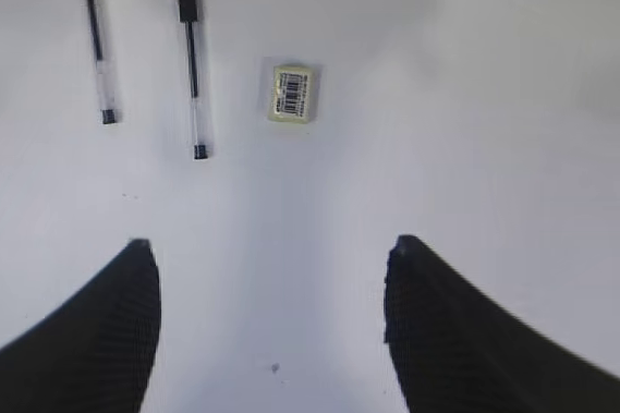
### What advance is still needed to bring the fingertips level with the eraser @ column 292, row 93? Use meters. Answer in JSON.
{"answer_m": 0.188}

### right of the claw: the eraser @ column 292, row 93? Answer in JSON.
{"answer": true}

